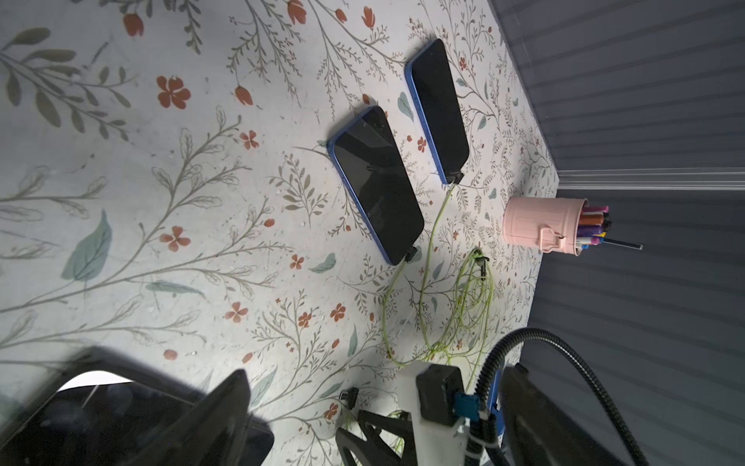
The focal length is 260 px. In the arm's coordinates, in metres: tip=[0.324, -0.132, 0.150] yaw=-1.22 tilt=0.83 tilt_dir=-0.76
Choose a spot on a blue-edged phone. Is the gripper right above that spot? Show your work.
Blue-edged phone: pixel (363, 151)
Going straight down, the gripper lands at: (244, 289)
Gap right in the image ~ 0.105 m
Gap up in the image ~ 0.100 m
Image right, in the arm's axes = (cos(yaw), sin(yaw)) = (cos(-1.22), sin(-1.22)) = (0.344, -0.939)
Image up, in the arm's axes = (-sin(yaw), cos(yaw)) = (0.939, 0.344)
Move = gap right * image right + gap up * image up = 0.105 * (0.344, -0.939) + 0.100 * (0.939, 0.344) = (0.130, -0.064) m
New position = tip + move = (0.324, -0.132) + (0.130, -0.064) = (0.454, -0.196) m
Distance to move = sqrt(0.130**2 + (-0.064)**2) = 0.145 m
Lined up (within 0.02 m)? 0.145 >= 0.02, so no
